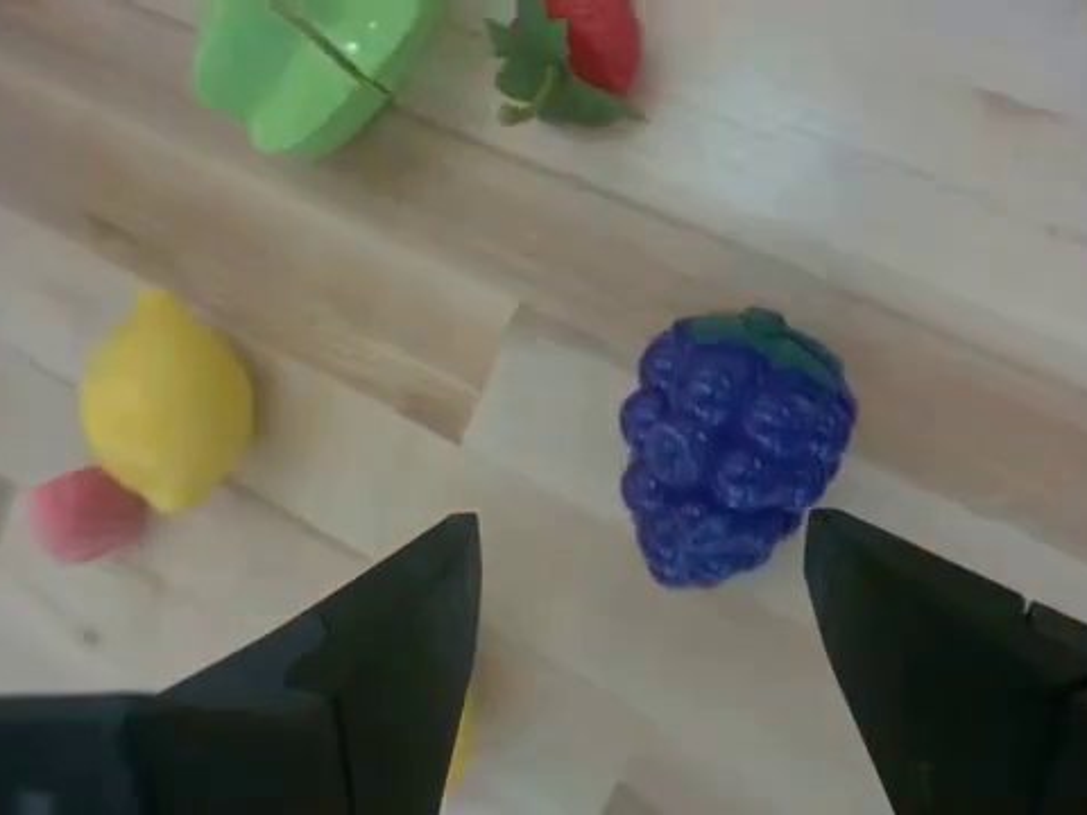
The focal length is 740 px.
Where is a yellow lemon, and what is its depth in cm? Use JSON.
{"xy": [166, 406], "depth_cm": 19.1}
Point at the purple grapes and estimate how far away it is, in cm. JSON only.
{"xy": [739, 444], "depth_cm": 14.3}
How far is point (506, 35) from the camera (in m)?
0.17
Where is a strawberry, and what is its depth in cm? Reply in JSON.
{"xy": [578, 46], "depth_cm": 16.2}
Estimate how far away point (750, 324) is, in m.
0.15
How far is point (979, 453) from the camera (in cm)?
17.1
